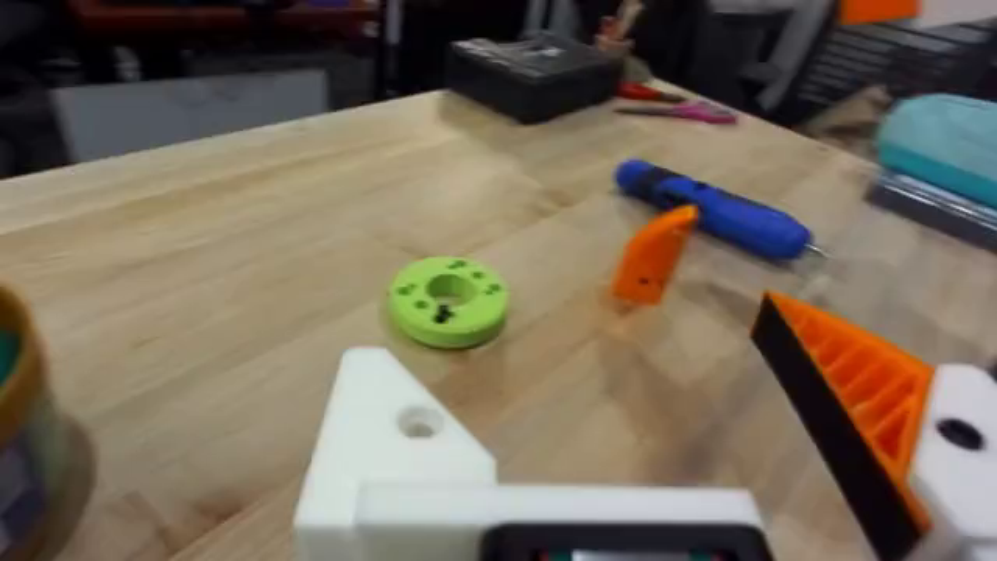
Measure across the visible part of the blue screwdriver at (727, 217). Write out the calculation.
True span ~ 22.8 cm
Edge pixels: (616, 176), (824, 254)
Span in the image = sqrt((824 - 616)**2 + (254 - 176)**2) = 222 px
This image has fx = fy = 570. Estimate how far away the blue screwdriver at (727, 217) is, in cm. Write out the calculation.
Distance from the camera = focal length * true span / span in the image = 570 * 22.8 / 222 = 58.5 cm
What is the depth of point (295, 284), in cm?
43.2
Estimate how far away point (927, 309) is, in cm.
53.7
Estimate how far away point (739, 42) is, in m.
1.61
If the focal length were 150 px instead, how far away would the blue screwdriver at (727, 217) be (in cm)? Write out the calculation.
Distance from the camera = focal length * true span / span in the image = 150 * 22.8 / 222 = 15.4 cm
